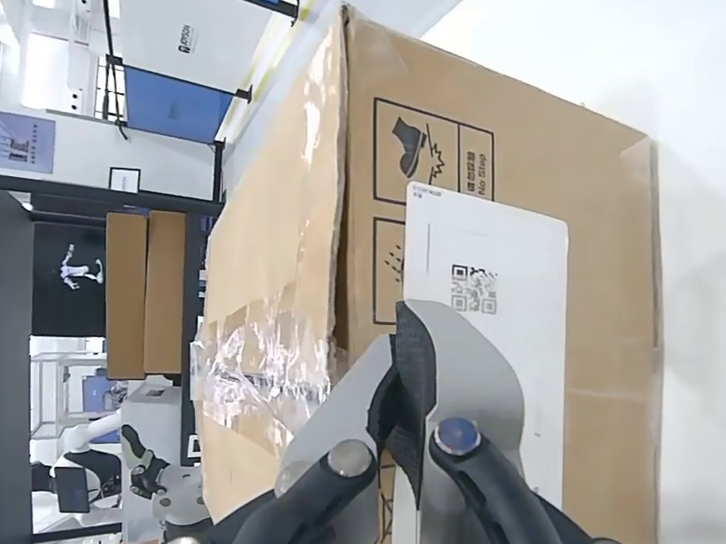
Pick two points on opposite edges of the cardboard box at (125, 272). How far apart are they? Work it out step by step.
Real span ~ 27.9 cm
Edges: (123, 378), (127, 214)
Apparent span = sqrt((127 - 123)**2 + (378 - 214)**2) = 164 px
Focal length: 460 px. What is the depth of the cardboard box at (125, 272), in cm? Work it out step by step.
Distance from the camera = focal length * real span / apparent span = 460 * 27.9 / 164 = 78.3 cm
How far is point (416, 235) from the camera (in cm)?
15.2
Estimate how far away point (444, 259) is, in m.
0.158
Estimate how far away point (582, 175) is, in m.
0.192
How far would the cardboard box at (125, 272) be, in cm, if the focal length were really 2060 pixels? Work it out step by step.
Distance from the camera = focal length * real span / apparent span = 2060 * 27.9 / 164 = 350.5 cm
